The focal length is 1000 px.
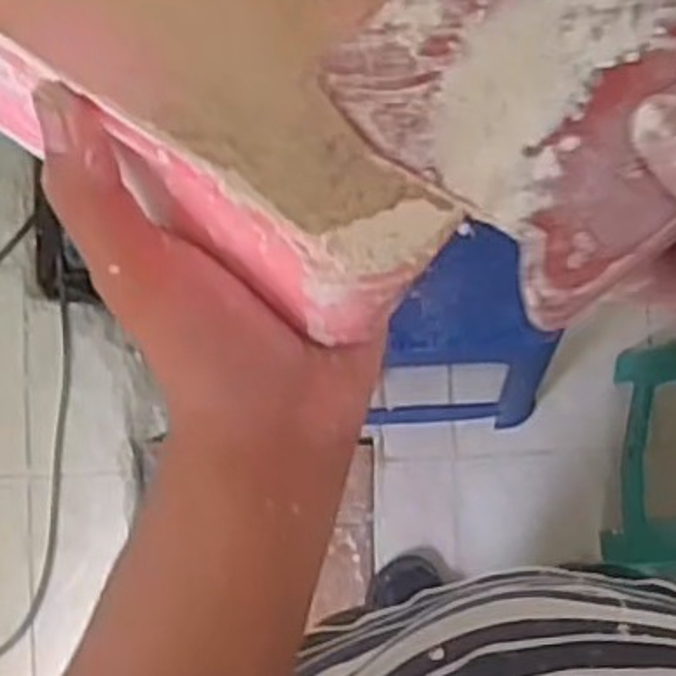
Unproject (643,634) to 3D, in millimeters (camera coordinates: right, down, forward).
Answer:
(119, 115, 371)

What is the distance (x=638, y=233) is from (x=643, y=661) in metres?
0.176

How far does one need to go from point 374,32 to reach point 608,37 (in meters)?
0.065

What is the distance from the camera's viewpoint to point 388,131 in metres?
0.283

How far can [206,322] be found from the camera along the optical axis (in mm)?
307

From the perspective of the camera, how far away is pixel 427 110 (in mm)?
281

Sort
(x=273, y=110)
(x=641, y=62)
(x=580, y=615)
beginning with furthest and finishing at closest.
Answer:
(x=580, y=615) → (x=273, y=110) → (x=641, y=62)

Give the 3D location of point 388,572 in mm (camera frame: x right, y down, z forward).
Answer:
(72, 335, 1403)

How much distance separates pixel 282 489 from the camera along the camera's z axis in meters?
0.328

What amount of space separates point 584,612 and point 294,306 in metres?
0.191

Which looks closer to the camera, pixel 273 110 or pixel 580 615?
pixel 273 110

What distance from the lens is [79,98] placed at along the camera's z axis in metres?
0.275

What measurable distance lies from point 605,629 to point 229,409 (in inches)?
7.06

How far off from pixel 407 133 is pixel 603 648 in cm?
20.6

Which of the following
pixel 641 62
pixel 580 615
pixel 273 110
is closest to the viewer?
pixel 641 62

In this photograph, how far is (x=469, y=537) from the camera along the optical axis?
1.467 meters

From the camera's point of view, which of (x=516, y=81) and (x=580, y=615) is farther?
(x=580, y=615)

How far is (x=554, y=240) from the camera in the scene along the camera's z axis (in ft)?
0.858

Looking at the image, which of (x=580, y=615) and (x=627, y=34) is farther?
(x=580, y=615)

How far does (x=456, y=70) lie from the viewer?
0.281 meters

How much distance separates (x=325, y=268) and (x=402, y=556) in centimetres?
118.9

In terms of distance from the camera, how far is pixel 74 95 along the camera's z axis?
0.275 m

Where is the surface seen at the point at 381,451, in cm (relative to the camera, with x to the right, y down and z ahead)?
(6.4, 16.4, 143.5)
